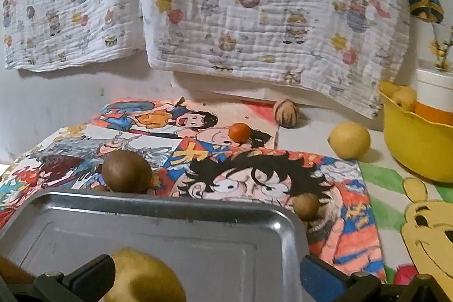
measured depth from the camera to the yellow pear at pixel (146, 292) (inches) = 6.4
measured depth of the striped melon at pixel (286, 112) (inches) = 18.6
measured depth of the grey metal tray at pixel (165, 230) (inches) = 10.8
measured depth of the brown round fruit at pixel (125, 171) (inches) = 12.5
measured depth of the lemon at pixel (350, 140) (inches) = 14.4
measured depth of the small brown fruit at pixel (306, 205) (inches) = 11.0
